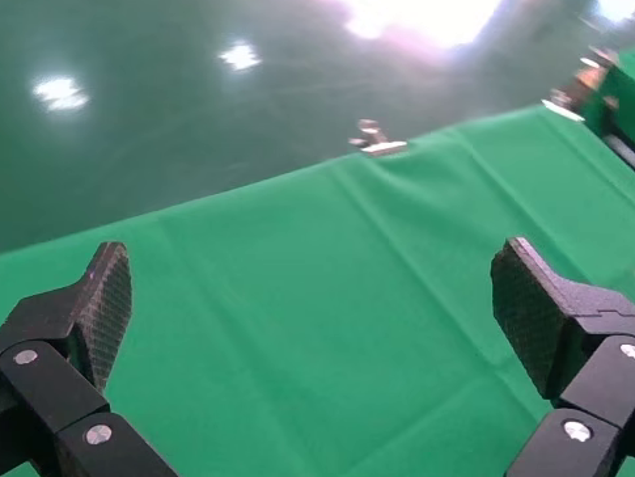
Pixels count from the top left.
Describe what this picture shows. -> Two dark gripper fingers are open above a creased green cloth held by metal clips at its edge, with a shiny dark green floor reflecting lights beyond it.
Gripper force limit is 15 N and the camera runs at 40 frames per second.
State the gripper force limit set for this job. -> 15 N
Give the depth of the point at (487, 205) relative to the camera. I need it in m. No need to be exact. -> About 0.84 metres.
What's the camera depth reading for the green cloth located at (308, 248)? I need it in m. No need to be exact. -> About 0.66 metres.
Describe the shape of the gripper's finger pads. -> They are blocky and wedge-like, with flat textured inner faces.
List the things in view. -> A green cloth, metal clips, two black gripper fingers and a shiny floor with light reflections are in view.
